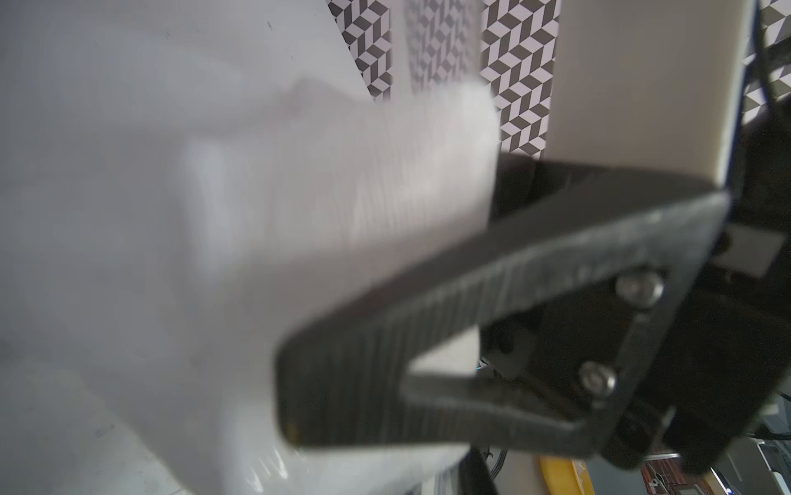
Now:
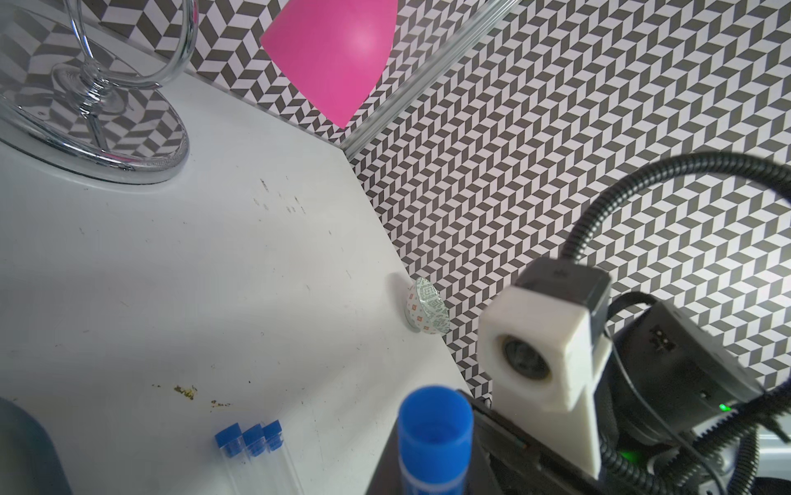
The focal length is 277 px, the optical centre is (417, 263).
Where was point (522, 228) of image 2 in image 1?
[535, 74]
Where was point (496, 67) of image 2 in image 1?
out of view
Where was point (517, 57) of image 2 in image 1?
out of view
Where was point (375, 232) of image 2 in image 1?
[345, 66]
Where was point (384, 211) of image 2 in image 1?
[356, 44]
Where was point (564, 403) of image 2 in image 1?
moved
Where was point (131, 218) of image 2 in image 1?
out of view
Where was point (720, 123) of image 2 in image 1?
out of view
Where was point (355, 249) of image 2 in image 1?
[317, 75]
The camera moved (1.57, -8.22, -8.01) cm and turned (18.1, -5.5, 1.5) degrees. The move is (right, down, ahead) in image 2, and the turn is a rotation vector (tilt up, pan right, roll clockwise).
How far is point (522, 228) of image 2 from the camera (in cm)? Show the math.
In image 1: (535, 74)
Lens distortion: small, but non-square pixels can throw off triangulation
Estimated depth ~ 62.3 cm
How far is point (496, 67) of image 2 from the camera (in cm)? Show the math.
In image 1: out of view, so can't triangulate
Estimated depth ~ 60.7 cm
